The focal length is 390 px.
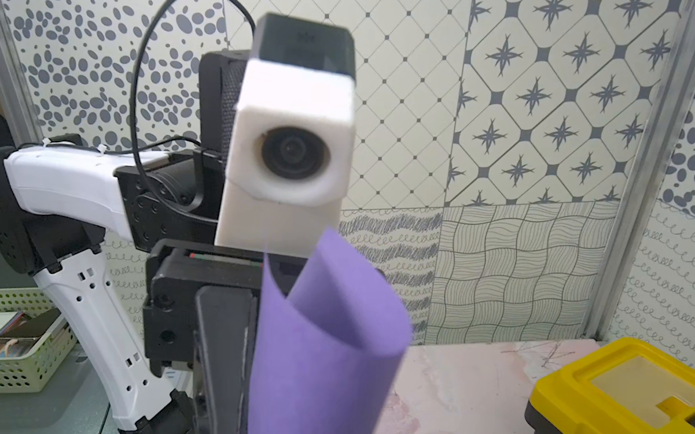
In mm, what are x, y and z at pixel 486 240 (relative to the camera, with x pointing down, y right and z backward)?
(45, 255, -758)

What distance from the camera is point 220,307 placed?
0.426 ft

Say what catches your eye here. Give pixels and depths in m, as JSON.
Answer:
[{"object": "yellow toolbox", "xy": [560, 397], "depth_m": 0.464}]

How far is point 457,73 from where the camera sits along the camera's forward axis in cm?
64.5

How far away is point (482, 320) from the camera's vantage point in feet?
2.720

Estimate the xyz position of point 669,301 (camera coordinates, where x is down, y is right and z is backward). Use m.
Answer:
(0.137, 0.530, -0.699)

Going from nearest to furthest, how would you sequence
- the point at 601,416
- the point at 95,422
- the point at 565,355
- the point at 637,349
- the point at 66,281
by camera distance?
the point at 66,281 < the point at 601,416 < the point at 637,349 < the point at 95,422 < the point at 565,355

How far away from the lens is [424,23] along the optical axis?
0.613m

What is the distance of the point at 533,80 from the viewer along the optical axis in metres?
0.666

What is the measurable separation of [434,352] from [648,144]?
0.483 metres

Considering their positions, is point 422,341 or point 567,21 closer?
point 567,21

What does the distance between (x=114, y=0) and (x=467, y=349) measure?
809 millimetres

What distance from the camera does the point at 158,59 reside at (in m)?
0.590

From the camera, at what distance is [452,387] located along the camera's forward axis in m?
0.682

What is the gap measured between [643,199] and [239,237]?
80.1 centimetres

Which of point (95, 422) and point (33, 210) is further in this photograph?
point (95, 422)

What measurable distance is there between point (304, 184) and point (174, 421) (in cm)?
46.2

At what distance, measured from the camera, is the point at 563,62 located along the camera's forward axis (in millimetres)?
663
